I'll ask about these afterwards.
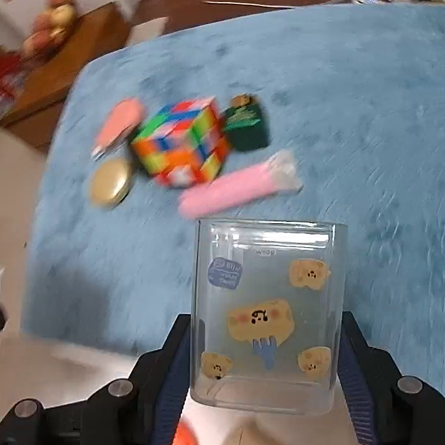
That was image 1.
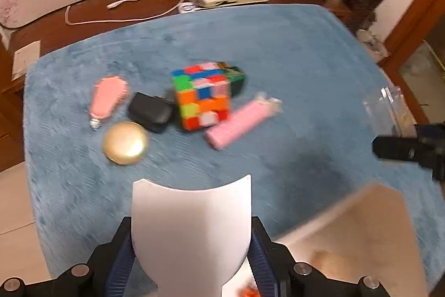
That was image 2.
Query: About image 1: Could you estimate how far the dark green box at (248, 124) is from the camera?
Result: about 270 mm
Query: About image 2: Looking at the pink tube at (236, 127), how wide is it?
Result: about 30 mm
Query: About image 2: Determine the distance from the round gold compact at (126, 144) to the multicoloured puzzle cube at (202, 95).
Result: about 102 mm
